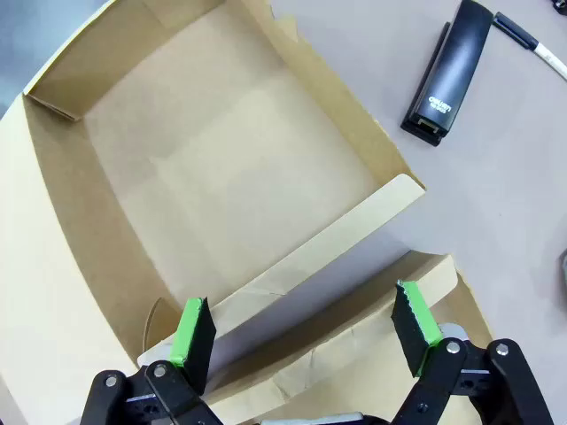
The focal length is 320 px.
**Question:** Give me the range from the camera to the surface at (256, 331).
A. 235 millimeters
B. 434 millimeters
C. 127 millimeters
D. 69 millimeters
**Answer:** A

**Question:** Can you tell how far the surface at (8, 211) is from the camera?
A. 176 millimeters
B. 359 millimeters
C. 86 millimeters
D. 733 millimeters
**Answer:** A

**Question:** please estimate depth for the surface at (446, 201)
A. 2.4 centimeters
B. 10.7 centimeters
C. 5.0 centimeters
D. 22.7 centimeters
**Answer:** D

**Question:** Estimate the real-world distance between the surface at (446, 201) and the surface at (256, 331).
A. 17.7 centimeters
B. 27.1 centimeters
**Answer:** A

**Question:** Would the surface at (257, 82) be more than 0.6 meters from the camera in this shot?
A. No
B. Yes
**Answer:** A

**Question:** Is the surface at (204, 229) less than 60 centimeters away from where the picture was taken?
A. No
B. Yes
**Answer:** B

